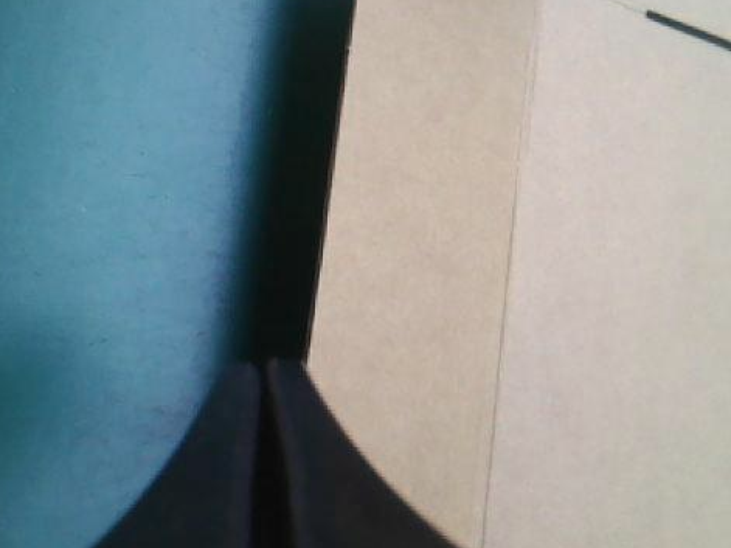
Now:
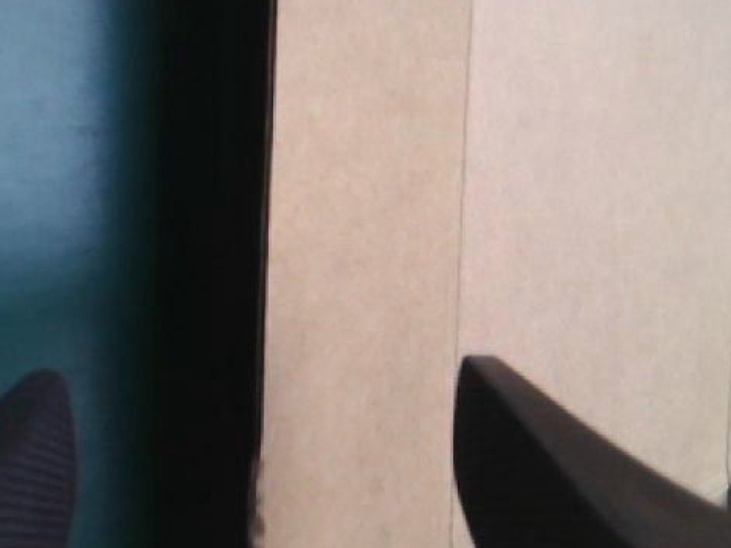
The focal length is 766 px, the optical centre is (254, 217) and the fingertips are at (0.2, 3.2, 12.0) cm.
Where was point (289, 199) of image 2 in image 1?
[331, 307]
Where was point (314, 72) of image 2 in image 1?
[358, 228]
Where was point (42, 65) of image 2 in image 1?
[191, 209]
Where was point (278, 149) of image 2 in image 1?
[325, 271]
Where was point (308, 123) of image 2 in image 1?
[350, 260]
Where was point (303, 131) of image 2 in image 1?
[346, 264]
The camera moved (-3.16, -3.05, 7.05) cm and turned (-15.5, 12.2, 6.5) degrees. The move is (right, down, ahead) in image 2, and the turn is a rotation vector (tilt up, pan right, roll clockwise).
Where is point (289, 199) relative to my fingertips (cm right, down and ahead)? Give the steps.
In image 1: (331, 307)
Lens distortion: small
With the camera's turn undone = (331, 307) rotated by (15.5, -12.2, -6.5) degrees = (164, 98)
Shift in x = 164 − 289 = -125 px
Pixels from centre = 164 − 254 = -90 px
Depth = (focal length × move right − pixels from centre × move ahead) / shift = (766 × (-3.16) − (-90) × 7.05) / (-125) = (-2420.56 − (-634.5)) / (-125) = -1786.06 / (-125) = 14.3 cm
Right of the camera = (x − centre x) × depth / focal length = (289 − 254) × 14.3 / 766 = 0.7 cm
Down from the camera = (y − centre y) × depth / focal length = (199 − 217) × 14.3 / 766 = -0.3 cm
Offset = (right, down, depth) − fingertips = (0.7, -0.3, 14.3) − (0.2, 3.2, 12.0) = (0.5, -3.5, 2.3) cm
Would closing now pinch that exact spot? no
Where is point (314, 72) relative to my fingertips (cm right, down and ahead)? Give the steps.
In image 1: (358, 228)
Lens distortion: small
With the camera's turn undone = (358, 228) rotated by (15.5, -12.2, -6.5) degrees = (183, 14)
Shift in x = 183 − 314 = -131 px
Pixels from centre = 183 − 254 = -71 px
Depth = (focal length × move right − pixels from centre × move ahead) / shift = (766 × (-3.16) − (-71) × 7.05) / (-131) = (-2420.56 − (-500.55)) / (-131) = -1920.01 / (-131) = 14.7 cm
Right of the camera = (x − centre x) × depth / focal length = (314 − 254) × 14.7 / 766 = 1.2 cm
Down from the camera = (y − centre y) × depth / focal length = (72 − 217) × 14.7 / 766 = -2.8 cm
Offset = (right, down, depth) − fingertips = (1.2, -2.8, 14.7) − (0.2, 3.2, 12.0) = (1.0, -6.0, 2.7) cm
Would closing now pinch that exact spot? no
